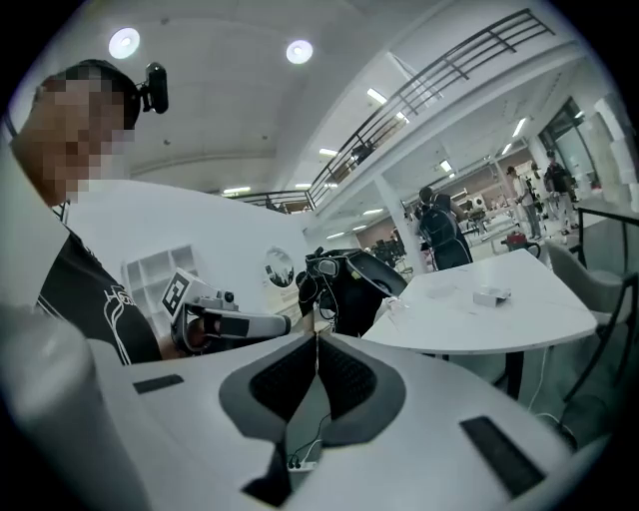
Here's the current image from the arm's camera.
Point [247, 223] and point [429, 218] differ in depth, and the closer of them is point [429, 218].
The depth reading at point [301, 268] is 2.5 meters.
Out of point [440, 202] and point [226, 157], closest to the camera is point [440, 202].
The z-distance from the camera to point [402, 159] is 2.4 meters.
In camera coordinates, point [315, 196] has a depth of 4.9 meters.
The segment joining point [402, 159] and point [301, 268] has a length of 2.9 meters.
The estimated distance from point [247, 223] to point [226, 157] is 4.2 meters.
